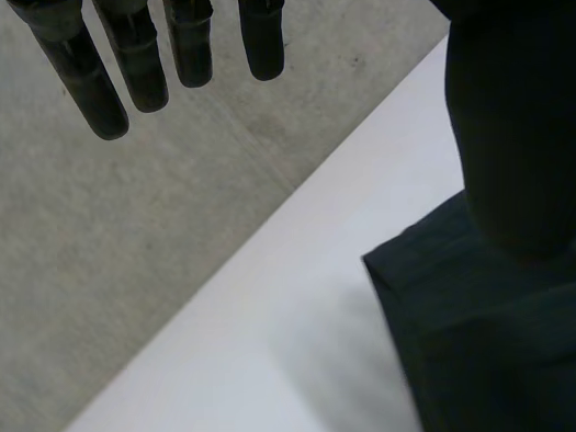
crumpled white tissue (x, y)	not in view
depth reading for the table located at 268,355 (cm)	44.8
